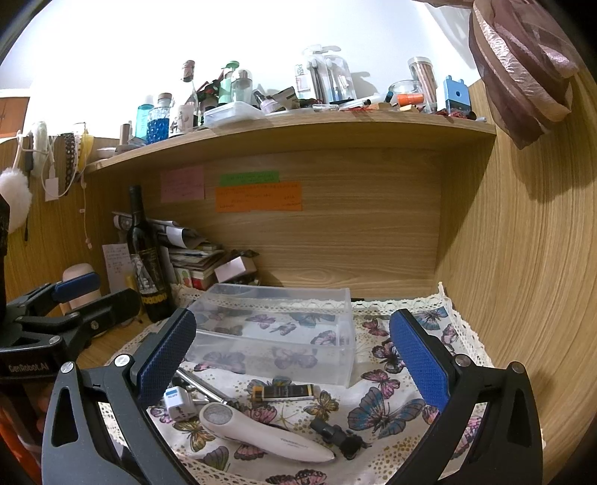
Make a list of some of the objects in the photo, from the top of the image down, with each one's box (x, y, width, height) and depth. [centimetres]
- blue glass bottle: [147, 93, 25, 51]; 32.0 cm
- blue glass bottle: [135, 95, 19, 46]; 38.3 cm
- clear plastic box: [204, 101, 61, 27]; 23.8 cm
- pink paper note: [160, 165, 44, 38]; 53.0 cm
- orange paper note: [216, 182, 86, 30]; 49.8 cm
- dark wine bottle: [127, 185, 47, 138]; 40.7 cm
- white small box: [215, 256, 42, 27]; 48.2 cm
- clear plastic box: [187, 284, 168, 103]; 38.4 cm
- silver metal tube: [175, 367, 56, 38]; 24.7 cm
- white small box: [163, 387, 35, 35]; 19.3 cm
- white handheld beauty device: [199, 403, 136, 60]; 18.3 cm

